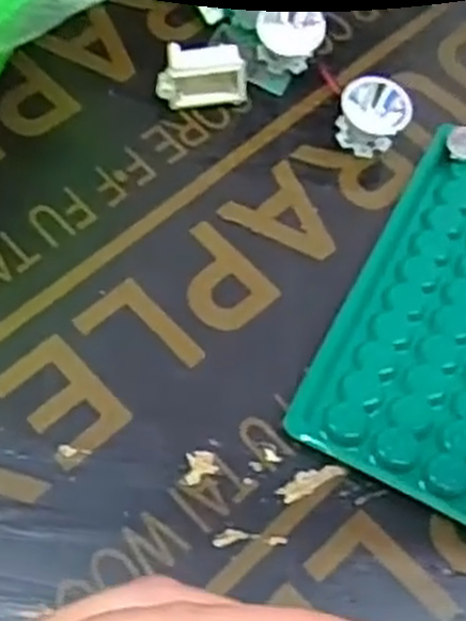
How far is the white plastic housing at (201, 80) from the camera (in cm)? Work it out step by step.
Edge pixels: (157, 76), (246, 76)
True size ≈ 3.1 cm
Apparent size = 246 − 157 = 89 px
Focal length ≈ 850 px
Depth = focal length × true size / apparent size = 850 × 3.1 / 89 = 29.6 cm
